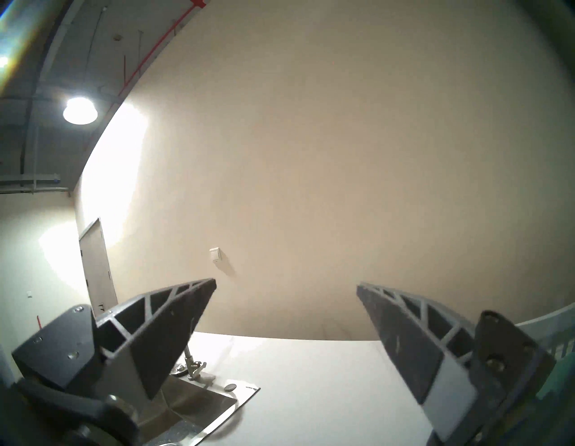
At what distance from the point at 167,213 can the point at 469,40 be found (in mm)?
1881

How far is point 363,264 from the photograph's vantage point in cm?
84.7

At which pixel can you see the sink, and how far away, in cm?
(193, 404), 51.4 cm

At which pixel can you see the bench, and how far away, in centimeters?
(310, 389), 50.3 centimeters

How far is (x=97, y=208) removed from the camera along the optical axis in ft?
7.82

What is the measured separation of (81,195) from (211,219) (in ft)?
10.15

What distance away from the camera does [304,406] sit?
44.8 centimetres

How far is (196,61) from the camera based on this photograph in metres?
1.27

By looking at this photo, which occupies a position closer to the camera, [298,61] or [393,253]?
[393,253]

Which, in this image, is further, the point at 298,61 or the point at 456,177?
the point at 298,61

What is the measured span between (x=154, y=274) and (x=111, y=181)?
118.8 centimetres

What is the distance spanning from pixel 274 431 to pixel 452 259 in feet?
2.41

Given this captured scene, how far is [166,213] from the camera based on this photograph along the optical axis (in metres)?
1.51

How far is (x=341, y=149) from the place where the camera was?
0.85 metres

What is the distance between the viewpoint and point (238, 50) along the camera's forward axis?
3.553ft

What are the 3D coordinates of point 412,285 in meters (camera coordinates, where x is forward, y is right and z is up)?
(0.761, 0.462, -0.232)

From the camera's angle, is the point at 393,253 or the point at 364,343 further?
the point at 393,253

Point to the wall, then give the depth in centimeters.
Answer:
(310,154), 92.2 centimeters

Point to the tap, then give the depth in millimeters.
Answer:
(191, 364), 658 millimeters

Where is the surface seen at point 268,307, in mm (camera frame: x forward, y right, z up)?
(1096, -87, -436)

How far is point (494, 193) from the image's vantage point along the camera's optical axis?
1.989ft
